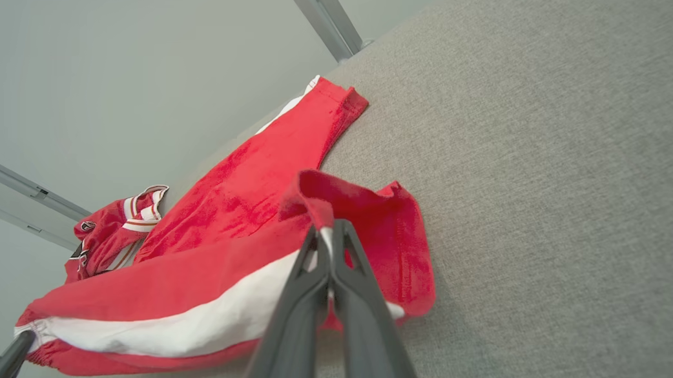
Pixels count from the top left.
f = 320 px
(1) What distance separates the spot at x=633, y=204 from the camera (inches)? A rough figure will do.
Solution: Around 6 inches
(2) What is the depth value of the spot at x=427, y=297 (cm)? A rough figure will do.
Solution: Around 16 centimetres
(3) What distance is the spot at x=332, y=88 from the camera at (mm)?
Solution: Around 312 millimetres
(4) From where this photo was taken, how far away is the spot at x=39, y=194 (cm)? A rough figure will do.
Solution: Around 87 centimetres
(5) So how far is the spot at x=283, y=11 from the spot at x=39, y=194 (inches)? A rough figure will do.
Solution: Around 35 inches
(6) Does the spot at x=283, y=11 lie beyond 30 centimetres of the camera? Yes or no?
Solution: Yes
